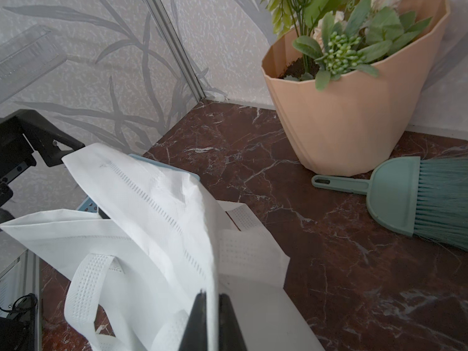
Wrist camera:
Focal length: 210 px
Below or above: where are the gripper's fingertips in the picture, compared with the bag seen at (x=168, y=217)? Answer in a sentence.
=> The gripper's fingertips appear below the bag seen at (x=168, y=217) in the picture.
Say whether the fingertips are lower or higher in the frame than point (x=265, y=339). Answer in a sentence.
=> The fingertips are higher in the frame.
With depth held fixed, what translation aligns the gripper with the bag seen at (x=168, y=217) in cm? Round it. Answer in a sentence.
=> Aiming the tool tip at the bag without moving forward requires 3 cm to the left and 1 cm up.
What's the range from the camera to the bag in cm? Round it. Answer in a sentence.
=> The range from the camera to the bag is 13 cm.
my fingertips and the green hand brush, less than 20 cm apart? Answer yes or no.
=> no
